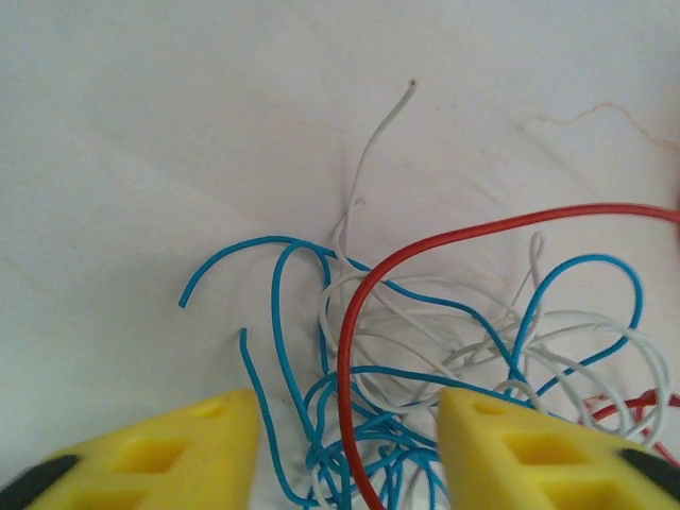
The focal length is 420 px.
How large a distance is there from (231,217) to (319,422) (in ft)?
0.218

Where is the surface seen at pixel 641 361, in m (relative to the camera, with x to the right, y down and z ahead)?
(0.141, 0.050, 0.194)

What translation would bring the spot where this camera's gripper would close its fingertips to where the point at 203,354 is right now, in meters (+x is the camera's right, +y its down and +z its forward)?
(-0.039, -0.007, 0.021)

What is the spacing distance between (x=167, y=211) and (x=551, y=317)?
149 mm

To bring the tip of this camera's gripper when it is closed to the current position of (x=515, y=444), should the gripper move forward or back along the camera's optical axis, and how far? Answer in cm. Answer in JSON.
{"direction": "back", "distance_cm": 2.4}

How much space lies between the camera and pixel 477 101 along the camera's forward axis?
0.539ft

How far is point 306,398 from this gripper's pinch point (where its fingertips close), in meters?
0.034

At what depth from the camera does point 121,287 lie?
0.354ft

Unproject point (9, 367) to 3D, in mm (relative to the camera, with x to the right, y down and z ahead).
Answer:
(-78, 26, 97)

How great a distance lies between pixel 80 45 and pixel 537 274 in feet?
0.561

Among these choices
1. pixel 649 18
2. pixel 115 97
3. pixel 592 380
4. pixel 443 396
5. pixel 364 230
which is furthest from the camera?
pixel 649 18

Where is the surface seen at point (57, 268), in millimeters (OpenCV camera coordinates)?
(-70, 3, 102)

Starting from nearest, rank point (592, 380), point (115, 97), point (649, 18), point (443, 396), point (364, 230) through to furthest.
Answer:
point (443, 396), point (115, 97), point (364, 230), point (592, 380), point (649, 18)

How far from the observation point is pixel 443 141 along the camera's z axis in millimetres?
156

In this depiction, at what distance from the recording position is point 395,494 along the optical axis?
0.433ft

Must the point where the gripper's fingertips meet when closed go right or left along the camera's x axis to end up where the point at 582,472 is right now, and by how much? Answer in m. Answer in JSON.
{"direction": "right", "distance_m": 0.033}

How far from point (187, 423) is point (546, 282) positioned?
141 millimetres

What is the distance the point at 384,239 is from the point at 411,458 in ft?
0.237

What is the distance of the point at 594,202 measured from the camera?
0.619ft

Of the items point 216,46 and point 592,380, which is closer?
point 216,46

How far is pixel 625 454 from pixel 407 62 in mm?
135

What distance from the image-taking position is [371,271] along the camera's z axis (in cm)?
12.9

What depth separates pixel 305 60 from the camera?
0.135 meters

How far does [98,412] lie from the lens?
10.3cm

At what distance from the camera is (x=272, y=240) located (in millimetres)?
125

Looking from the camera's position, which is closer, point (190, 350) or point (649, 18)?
point (190, 350)

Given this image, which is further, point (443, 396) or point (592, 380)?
point (592, 380)
